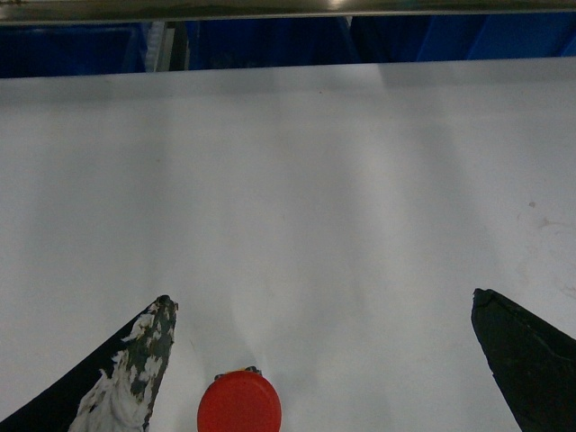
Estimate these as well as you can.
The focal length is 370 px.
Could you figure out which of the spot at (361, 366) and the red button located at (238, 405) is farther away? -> The spot at (361, 366)
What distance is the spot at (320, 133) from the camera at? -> ~31.8cm
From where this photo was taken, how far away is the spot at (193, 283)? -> ~25.4cm
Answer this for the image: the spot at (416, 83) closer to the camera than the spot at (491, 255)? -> No
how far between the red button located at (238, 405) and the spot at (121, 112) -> ~26.9cm
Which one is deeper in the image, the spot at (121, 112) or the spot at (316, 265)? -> The spot at (121, 112)
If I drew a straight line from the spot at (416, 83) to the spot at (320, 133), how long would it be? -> ~11.8cm
